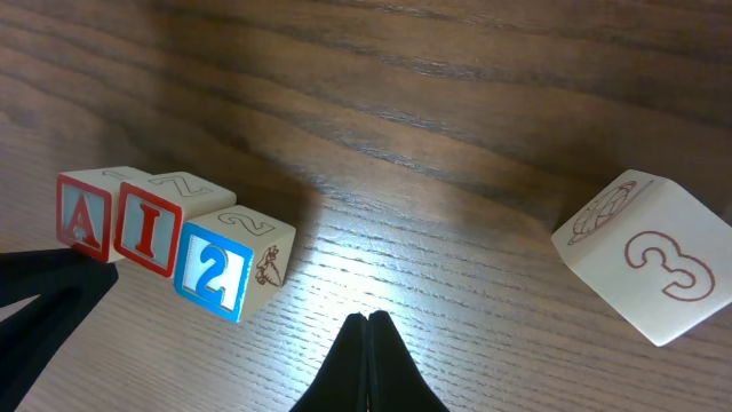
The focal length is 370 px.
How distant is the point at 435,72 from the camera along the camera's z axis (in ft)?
0.400

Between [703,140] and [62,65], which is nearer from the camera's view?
[703,140]

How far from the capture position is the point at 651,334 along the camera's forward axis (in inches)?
3.52

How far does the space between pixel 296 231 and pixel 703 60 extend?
0.138 m

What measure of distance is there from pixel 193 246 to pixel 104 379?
143mm

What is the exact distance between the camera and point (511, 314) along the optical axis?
0.128m

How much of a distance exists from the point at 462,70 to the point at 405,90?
0.019 m

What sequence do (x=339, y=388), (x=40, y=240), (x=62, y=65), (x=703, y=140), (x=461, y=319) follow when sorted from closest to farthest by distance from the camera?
(x=339, y=388) < (x=703, y=140) < (x=461, y=319) < (x=62, y=65) < (x=40, y=240)

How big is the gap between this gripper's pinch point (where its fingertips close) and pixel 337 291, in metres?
0.054

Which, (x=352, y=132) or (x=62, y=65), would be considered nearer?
(x=352, y=132)

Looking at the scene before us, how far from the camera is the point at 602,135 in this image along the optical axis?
11.0 centimetres

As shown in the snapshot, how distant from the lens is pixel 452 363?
0.139 meters

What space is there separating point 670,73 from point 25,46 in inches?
10.31

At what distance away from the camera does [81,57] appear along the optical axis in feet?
0.550

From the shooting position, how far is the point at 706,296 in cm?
8.5

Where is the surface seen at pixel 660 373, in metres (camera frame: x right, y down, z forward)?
(0.095, 0.054, 0.117)

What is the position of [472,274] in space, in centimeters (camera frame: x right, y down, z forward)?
(3.9, 2.4, 13.0)

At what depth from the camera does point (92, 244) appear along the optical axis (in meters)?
0.143

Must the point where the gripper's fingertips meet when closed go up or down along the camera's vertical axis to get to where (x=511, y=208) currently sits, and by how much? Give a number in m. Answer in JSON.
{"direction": "up", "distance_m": 0.033}

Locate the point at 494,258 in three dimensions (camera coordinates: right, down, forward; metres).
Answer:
(0.045, 0.018, 0.127)

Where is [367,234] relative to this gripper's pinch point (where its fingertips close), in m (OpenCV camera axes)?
(0.002, -0.024, 0.045)

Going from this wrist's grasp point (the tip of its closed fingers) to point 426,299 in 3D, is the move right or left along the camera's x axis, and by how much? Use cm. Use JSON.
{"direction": "right", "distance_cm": 2.4}

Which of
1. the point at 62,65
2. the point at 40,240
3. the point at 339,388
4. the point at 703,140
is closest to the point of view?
the point at 339,388

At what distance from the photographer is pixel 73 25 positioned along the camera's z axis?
0.544ft

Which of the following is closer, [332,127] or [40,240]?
[332,127]

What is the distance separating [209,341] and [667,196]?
18.2cm
